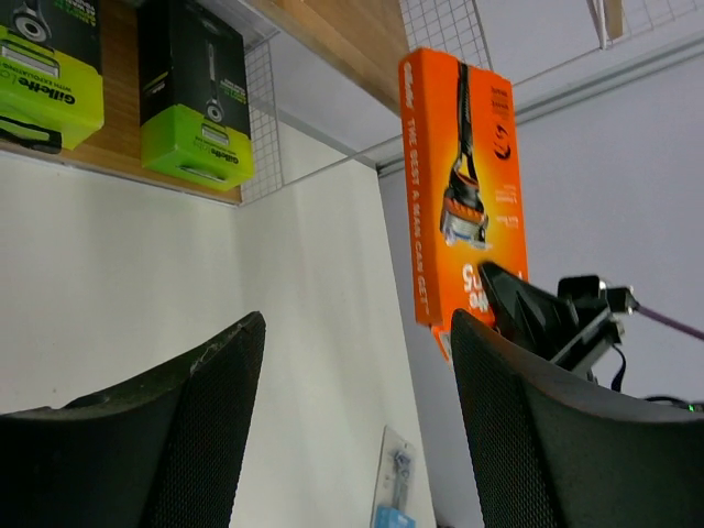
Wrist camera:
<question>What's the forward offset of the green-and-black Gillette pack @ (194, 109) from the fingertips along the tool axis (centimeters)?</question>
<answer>30.0cm forward.</answer>
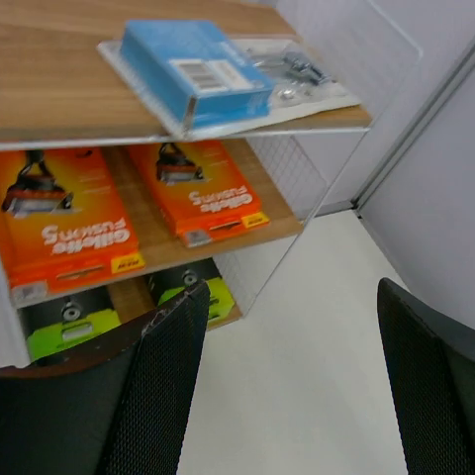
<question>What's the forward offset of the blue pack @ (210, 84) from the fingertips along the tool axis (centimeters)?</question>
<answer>14.4cm forward.</answer>
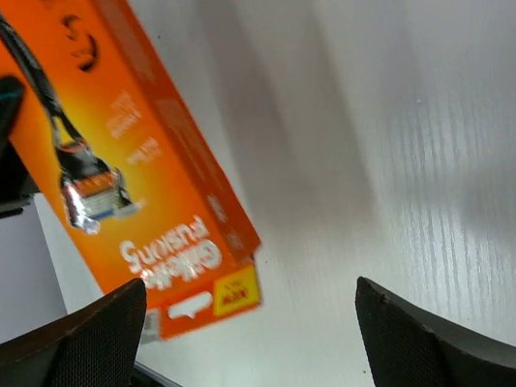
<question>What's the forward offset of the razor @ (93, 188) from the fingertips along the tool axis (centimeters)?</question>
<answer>6.4cm forward.</answer>
